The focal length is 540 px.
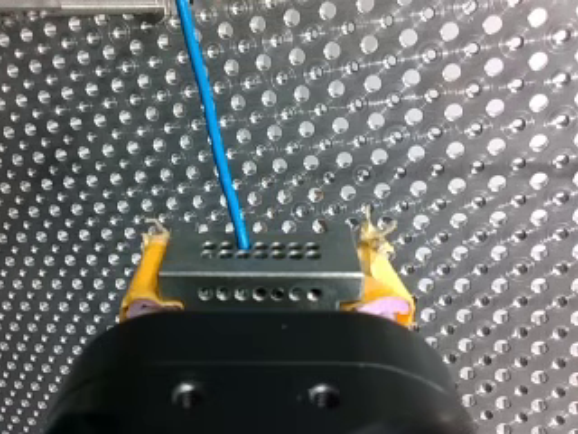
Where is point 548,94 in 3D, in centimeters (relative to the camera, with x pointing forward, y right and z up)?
(27.4, 12.7, 6.0)

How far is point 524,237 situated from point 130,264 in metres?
0.258

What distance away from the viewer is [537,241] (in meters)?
0.300

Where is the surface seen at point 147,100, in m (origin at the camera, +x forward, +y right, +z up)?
(0.338, -0.089, 0.073)

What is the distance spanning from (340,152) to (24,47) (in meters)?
0.220

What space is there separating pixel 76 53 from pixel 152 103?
0.060 meters

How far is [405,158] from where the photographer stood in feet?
0.999

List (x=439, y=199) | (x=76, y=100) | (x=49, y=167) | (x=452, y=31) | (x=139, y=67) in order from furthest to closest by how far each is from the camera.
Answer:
(x=49, y=167) → (x=76, y=100) → (x=139, y=67) → (x=439, y=199) → (x=452, y=31)

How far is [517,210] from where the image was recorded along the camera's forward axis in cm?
29.7

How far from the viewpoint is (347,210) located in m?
0.325

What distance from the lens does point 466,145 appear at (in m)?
0.293

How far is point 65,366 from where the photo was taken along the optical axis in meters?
0.446

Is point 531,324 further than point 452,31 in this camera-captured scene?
Yes

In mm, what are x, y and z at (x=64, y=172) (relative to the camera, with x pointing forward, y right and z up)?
(376, -159, 31)

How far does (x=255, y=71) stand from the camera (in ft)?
1.024

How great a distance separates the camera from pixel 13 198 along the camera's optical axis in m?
0.398

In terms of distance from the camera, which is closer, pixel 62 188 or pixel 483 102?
pixel 483 102

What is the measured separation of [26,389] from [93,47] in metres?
0.315

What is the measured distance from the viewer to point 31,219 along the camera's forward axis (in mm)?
400

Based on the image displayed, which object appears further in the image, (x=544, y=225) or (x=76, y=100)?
(x=76, y=100)

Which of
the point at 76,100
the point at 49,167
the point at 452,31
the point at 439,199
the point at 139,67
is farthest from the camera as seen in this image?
the point at 49,167

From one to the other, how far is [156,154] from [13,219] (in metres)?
0.143

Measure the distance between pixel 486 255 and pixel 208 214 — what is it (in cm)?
17.1
